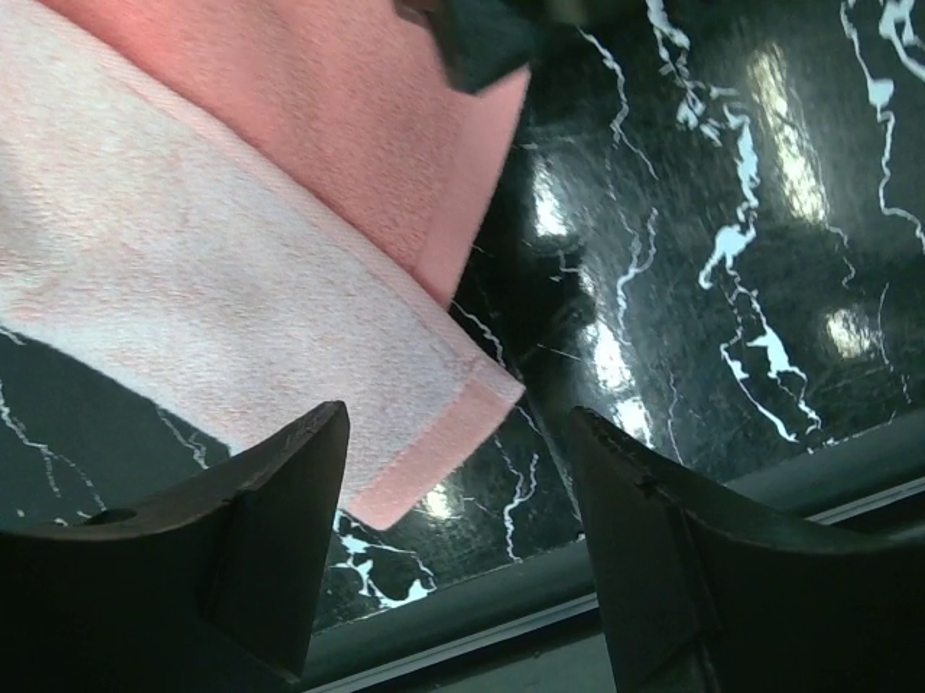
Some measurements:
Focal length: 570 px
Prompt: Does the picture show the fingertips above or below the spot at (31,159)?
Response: below

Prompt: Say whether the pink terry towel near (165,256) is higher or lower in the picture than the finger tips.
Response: higher

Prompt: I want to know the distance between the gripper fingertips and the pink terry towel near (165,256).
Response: 10.3 cm

